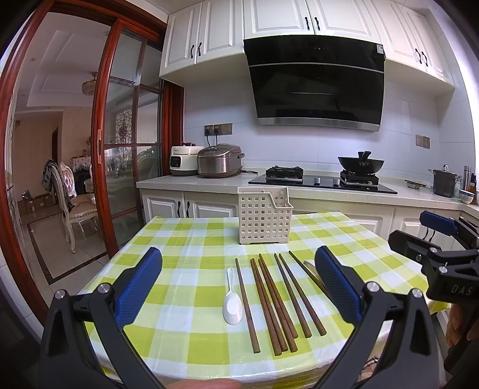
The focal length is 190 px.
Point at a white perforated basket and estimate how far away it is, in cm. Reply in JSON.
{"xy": [265, 215], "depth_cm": 47.9}
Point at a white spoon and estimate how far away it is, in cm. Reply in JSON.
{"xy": [232, 304], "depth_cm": 26.1}
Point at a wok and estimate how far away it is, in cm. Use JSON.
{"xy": [361, 165], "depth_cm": 81.6}
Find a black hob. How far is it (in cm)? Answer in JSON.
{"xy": [316, 181], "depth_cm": 85.0}
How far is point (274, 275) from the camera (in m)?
0.358
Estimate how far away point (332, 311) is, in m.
0.239
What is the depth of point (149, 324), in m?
0.217
